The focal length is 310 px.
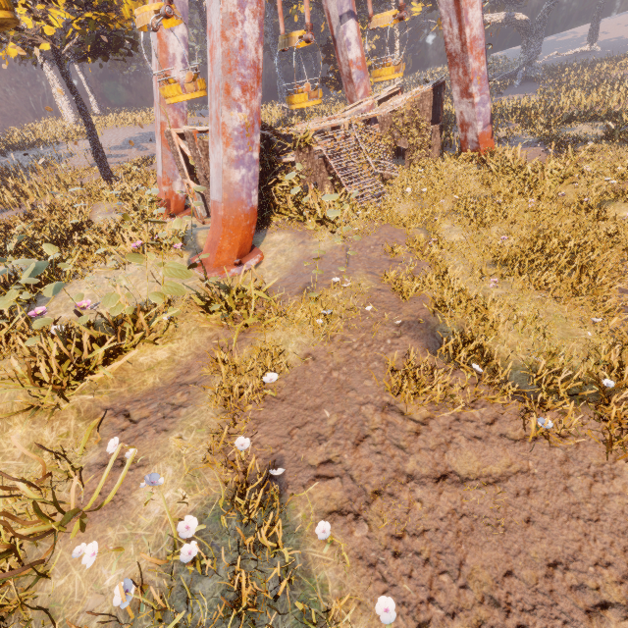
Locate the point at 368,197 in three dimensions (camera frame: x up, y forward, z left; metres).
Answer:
(5.07, 13.68, -2.37)

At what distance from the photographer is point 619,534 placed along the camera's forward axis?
147 inches

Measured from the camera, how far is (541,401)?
5.00m

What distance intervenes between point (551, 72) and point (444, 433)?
213 ft

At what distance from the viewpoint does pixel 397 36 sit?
1532 inches

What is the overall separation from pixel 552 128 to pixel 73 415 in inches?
1117

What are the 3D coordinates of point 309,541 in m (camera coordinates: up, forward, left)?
(-2.77, 3.82, 0.05)

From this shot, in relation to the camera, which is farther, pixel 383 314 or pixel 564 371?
pixel 383 314

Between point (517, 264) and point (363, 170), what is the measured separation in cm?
815

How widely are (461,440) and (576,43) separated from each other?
9728 centimetres

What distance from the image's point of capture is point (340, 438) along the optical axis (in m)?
5.07

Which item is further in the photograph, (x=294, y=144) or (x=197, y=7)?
(x=197, y=7)

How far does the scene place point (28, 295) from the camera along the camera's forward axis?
8914 mm

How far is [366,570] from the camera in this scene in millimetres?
3600

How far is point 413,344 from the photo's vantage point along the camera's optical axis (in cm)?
654

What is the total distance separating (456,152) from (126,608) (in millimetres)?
21209

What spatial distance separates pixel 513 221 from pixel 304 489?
11.1 metres

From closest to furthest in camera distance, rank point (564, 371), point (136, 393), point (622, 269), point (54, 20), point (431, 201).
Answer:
point (564, 371) → point (136, 393) → point (622, 269) → point (431, 201) → point (54, 20)

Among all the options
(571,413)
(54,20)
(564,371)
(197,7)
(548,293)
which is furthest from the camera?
(197,7)

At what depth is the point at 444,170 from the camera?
15.9m

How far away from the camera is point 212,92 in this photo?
948 cm

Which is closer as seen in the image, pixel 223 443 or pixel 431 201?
pixel 223 443

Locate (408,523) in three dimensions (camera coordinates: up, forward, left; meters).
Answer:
(-2.67, 4.01, -1.21)
